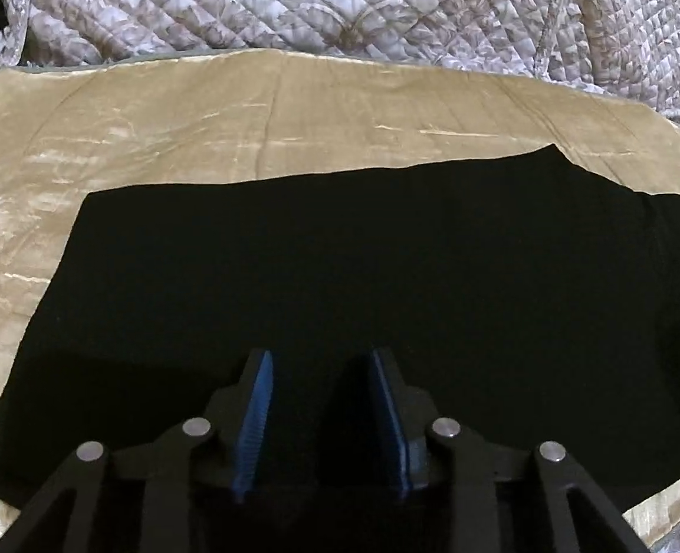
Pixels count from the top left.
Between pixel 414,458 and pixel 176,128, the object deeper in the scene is pixel 176,128.
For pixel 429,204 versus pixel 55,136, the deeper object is pixel 55,136.
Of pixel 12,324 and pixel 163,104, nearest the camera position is pixel 12,324.
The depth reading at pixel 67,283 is 136 millimetres.
